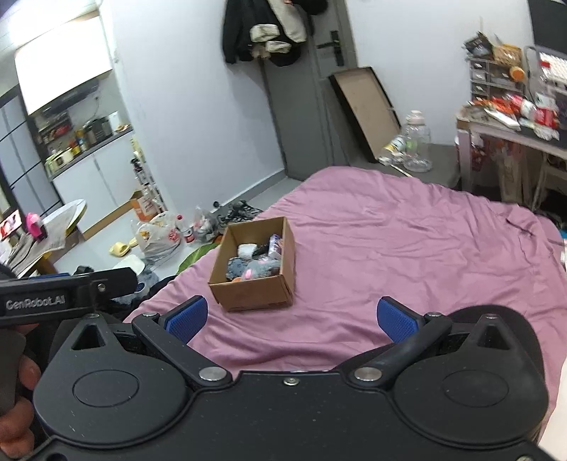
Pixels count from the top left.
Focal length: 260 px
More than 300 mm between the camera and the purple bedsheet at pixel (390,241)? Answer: Yep.
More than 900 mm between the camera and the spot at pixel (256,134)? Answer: Yep.
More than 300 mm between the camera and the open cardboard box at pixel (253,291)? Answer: Yep.
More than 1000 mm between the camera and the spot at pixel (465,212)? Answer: Nope.
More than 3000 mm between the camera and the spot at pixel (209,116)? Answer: Nope.
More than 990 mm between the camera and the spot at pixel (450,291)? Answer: Nope.
